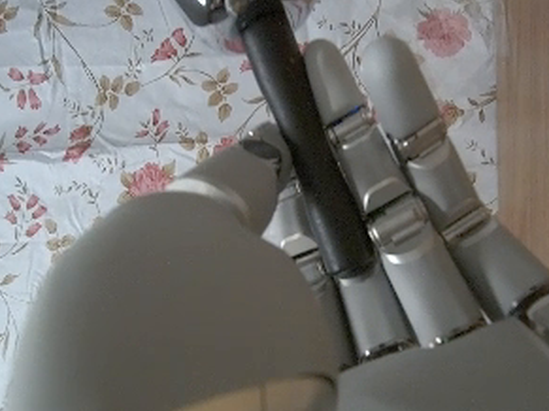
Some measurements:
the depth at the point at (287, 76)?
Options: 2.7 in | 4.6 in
4.6 in

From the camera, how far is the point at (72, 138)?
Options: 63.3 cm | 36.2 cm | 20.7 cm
63.3 cm

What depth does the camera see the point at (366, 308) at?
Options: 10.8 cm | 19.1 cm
10.8 cm

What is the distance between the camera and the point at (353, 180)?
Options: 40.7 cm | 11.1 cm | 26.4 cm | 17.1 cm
11.1 cm

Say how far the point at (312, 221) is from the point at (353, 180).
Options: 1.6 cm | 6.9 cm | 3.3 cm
1.6 cm

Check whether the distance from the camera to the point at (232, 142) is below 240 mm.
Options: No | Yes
No

